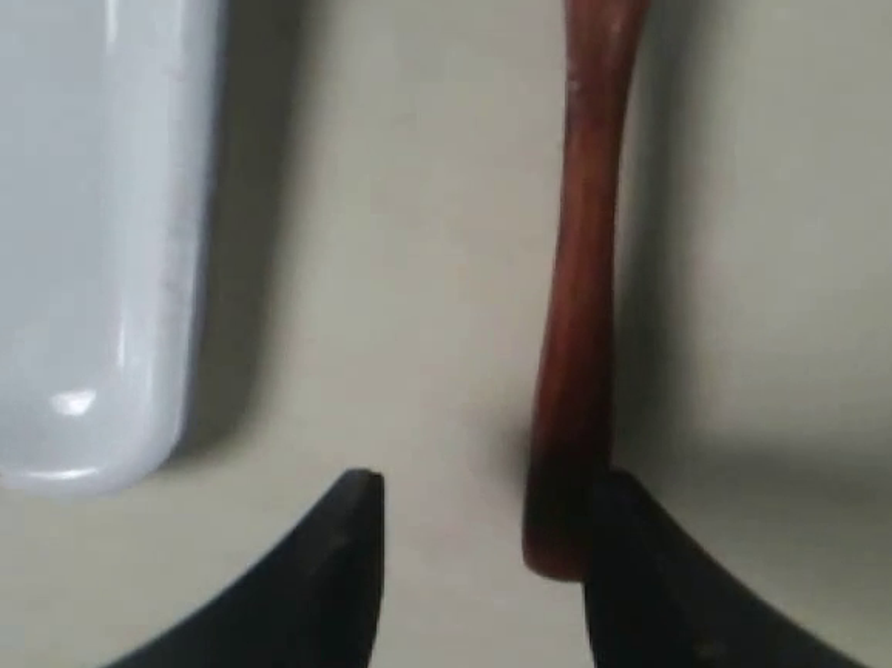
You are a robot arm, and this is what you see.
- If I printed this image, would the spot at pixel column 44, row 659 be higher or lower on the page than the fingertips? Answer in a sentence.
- The spot at pixel column 44, row 659 is lower in the image.
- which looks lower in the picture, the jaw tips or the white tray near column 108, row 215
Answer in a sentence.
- In the picture, the jaw tips appear lower than the white tray near column 108, row 215.
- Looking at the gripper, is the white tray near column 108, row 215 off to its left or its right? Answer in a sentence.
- To line up with the white tray near column 108, row 215, the gripper must shift left.
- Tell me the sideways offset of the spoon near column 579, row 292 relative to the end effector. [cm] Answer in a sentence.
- Centering the tool tip on the spoon near column 579, row 292 calls for a sideways translation of 1.4 centimetres to the right.
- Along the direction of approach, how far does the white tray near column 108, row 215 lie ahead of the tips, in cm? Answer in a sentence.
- The forward offset of the white tray near column 108, row 215 from the gripper's fingertips along the gripper's axis is 2.5 centimetres.
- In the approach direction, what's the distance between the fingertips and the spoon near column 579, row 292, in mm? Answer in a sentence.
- Measured along the approach axis, the fingertips are short of the spoon near column 579, row 292 by 8 millimetres.
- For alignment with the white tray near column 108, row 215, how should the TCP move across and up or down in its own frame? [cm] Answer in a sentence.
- The sideways and vertical offset from the gripper's axis to the white tray near column 108, row 215 is 6.3 centimetres to the left and 4.4 centimetres up.
